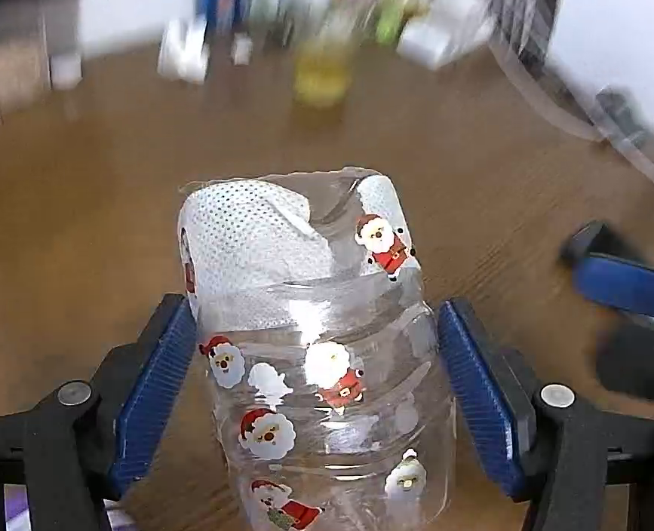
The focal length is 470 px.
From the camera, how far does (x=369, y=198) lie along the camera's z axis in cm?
11.0

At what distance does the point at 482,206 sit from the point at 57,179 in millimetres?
374

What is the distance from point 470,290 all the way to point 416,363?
0.790 feet

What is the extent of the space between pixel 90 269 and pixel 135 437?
0.259 meters

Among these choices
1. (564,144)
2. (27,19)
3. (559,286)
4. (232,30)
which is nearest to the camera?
(559,286)

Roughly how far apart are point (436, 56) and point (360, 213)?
57.3 cm

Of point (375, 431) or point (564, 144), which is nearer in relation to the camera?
point (375, 431)

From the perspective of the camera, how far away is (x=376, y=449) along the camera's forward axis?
0.101 meters

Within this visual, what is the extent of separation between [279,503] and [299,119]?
0.407 metres

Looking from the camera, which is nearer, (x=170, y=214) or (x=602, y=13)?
(x=170, y=214)

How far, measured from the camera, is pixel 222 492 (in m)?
0.217

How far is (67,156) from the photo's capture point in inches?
14.57

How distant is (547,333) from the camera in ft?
1.016

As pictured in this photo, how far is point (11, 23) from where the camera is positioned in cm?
36.7

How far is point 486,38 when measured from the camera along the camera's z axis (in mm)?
702

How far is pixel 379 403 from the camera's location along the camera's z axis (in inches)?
3.97

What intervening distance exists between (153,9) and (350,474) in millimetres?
640

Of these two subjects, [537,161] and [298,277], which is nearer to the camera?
[298,277]

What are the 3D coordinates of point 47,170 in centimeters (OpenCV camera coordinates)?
(-24.8, -7.5, 35.4)

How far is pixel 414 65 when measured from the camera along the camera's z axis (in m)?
0.582

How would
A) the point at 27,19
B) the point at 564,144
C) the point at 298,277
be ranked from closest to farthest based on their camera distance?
the point at 298,277, the point at 27,19, the point at 564,144

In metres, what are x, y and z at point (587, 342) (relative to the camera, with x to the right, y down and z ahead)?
(0.192, 0.064, 0.307)

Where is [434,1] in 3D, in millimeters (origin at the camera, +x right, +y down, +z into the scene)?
(154, -360, 559)
